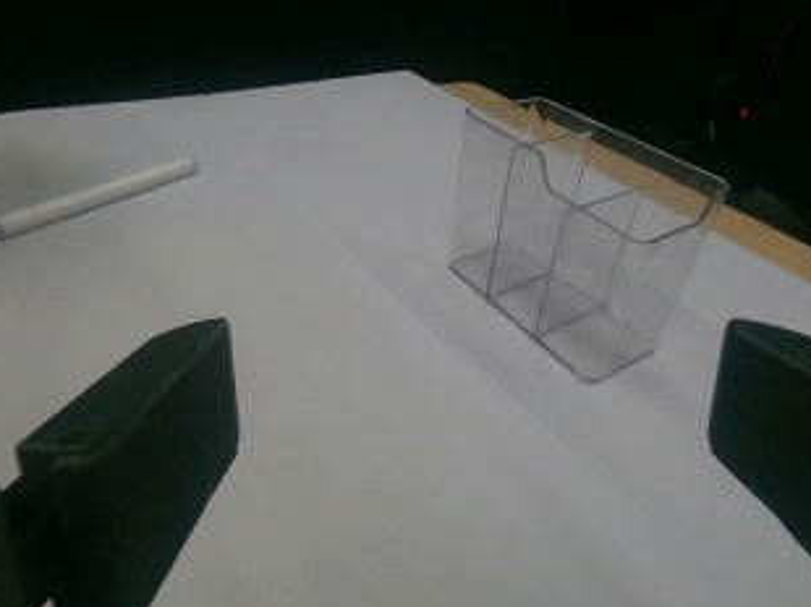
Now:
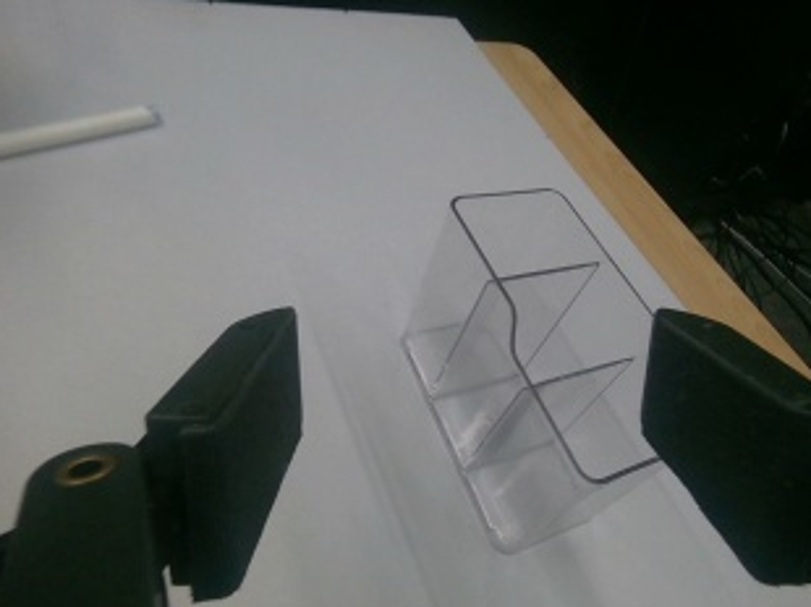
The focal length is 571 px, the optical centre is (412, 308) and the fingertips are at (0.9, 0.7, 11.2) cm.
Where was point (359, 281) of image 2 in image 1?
[398, 238]
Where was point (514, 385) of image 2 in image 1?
[560, 220]
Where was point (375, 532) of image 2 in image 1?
[478, 389]
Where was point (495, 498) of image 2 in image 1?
[570, 349]
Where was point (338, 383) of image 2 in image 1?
[408, 303]
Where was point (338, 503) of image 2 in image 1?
[440, 376]
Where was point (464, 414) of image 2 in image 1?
[521, 302]
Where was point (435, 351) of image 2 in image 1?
[479, 269]
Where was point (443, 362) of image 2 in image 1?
[488, 274]
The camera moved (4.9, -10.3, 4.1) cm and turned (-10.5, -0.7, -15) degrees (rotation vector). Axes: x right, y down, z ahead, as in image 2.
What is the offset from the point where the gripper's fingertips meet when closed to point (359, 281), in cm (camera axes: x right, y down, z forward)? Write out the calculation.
Same point in image 1: (398, 238)
Lens distortion: small
Corrected for the turn = (398, 238) rotated by (10.5, 0.7, 15) degrees = (438, 129)
Shift in y = 129 - 281 = -152 px
Pixels from centre = 129 - 308 = -179 px
Depth = (focal length · move down - pixels from centre · move ahead) / shift = (571 · (-10.3) - (-179) · 4.1) / (-152) = (-5881.3 - (-733.9)) / (-152) = -5147.4 / (-152) = 33.9 cm
Right of the camera = (x - centre x) · depth / focal length = (359 - 412) · 33.9 / 571 = -3.1 cm
Down from the camera = (y - centre y) · depth / focal length = (281 - 308) · 33.9 / 571 = -1.6 cm
From the fingertips = (right, down, depth) - fingertips = (-3.1, -1.6, 33.9) - (0.9, 0.7, 11.2) = (-4.0, -2.3, 22.7) cm
Is that point where the fingertips would close? no
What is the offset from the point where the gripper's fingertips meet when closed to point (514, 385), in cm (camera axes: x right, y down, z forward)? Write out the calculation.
Same point in image 1: (560, 220)
Lens distortion: small
Corrected for the turn = (560, 220) rotated by (10.5, 0.7, 15) degrees = (606, 154)
Shift in y = 154 - 385 = -231 px
Pixels from centre = 154 - 308 = -154 px
Depth = (focal length · move down - pixels from centre · move ahead) / shift = (571 · (-10.3) - (-154) · 4.1) / (-231) = (-5881.3 - (-631.4)) / (-231) = -5249.9 / (-231) = 22.7 cm
Right of the camera = (x - centre x) · depth / focal length = (514 - 412) · 22.7 / 571 = 4.1 cm
Down from the camera = (y - centre y) · depth / focal length = (385 - 308) · 22.7 / 571 = 3.1 cm
From the fingertips = (right, down, depth) - fingertips = (4.1, 3.1, 22.7) - (0.9, 0.7, 11.2) = (3.2, 2.4, 11.5) cm
Is that point where the fingertips would close? no
